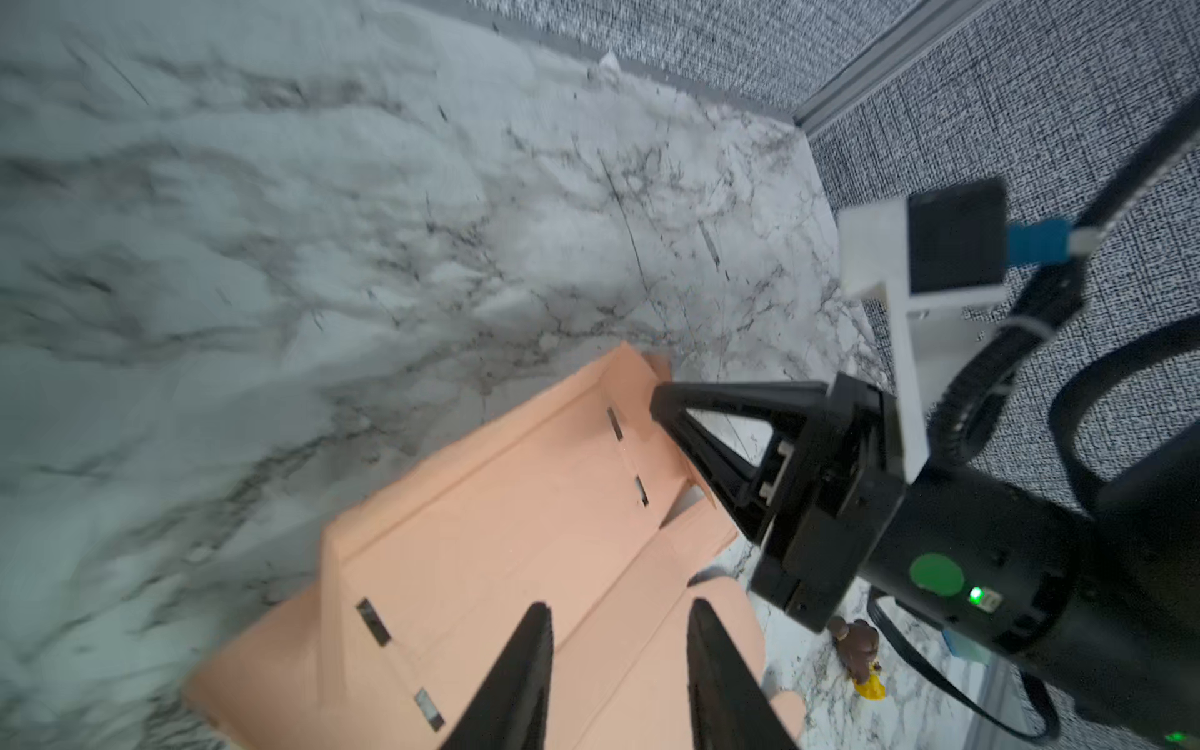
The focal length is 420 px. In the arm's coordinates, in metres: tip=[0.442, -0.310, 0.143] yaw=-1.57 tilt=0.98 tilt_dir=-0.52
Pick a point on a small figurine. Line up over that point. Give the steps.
Small figurine: at (856, 639)
Spot straight below the gripper: (452, 579)
Offset right in the picture ≈ 0.322 m
Offset up in the picture ≈ -0.057 m
Picture right, in the arm's axes = (cos(yaw), sin(yaw)) = (cos(-1.57), sin(-1.57)) = (0.001, -1.000)
Picture up, in the arm's axes = (-sin(yaw), cos(yaw)) = (1.000, 0.001)
Move = offset right · picture right + offset up · picture up = 0.322 · (0.001, -1.000) + (-0.057) · (1.000, 0.001) = (-0.057, -0.322) m
Goal = tip + move = (0.442, -0.310) + (-0.057, -0.322) = (0.385, -0.632) m
Length of the move = √((-0.057)² + (-0.322)²) = 0.327 m
Lined up to begin with (within 0.02 m)? 0.327 ≥ 0.02, so no
